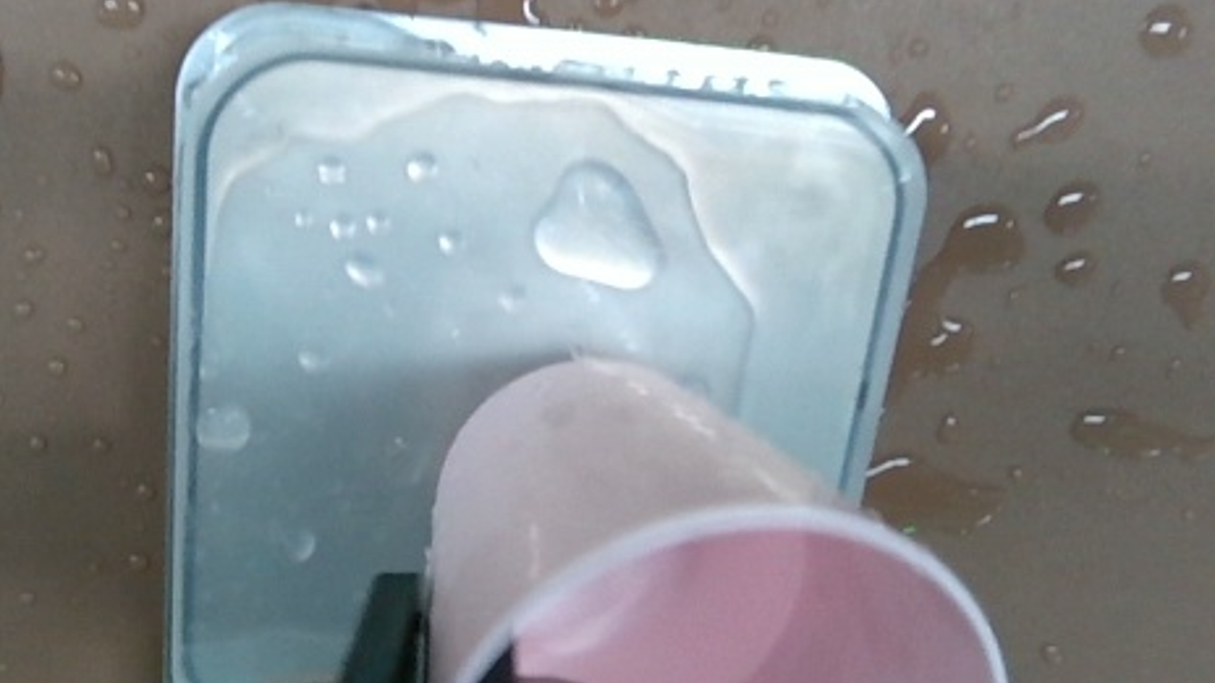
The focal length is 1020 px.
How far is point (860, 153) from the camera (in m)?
0.19
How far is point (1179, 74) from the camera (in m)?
0.24
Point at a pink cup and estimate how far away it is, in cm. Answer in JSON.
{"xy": [629, 542], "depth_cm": 11.9}
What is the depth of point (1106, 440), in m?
0.27
